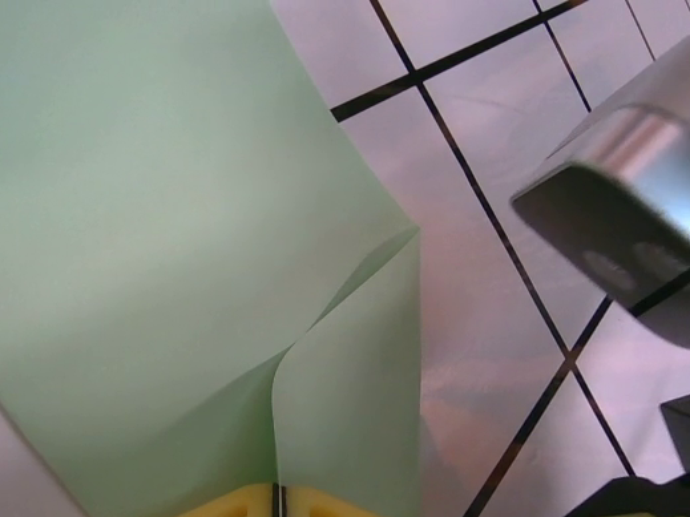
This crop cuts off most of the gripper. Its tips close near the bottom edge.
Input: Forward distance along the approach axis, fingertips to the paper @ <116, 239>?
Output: roughly 0.022 m
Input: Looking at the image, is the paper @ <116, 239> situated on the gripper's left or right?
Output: left
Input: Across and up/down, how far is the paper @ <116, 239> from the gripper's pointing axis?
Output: left 0.029 m / up 0.044 m
